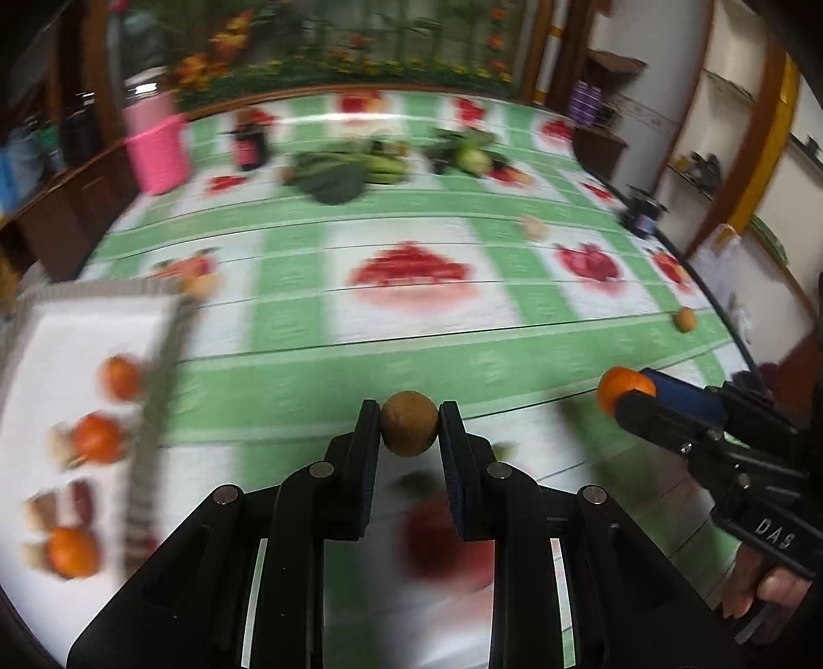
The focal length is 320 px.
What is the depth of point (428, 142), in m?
0.447
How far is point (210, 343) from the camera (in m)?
0.186
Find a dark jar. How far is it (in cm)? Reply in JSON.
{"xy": [643, 211], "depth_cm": 33.4}
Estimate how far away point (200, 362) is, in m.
0.176
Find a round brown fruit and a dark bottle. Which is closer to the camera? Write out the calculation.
Round brown fruit: pixel (409, 423), depth ≈ 11.1 cm
Dark bottle: pixel (250, 142), depth ≈ 31.8 cm
Compare the depths: 11.1 < 31.8
Answer: round brown fruit
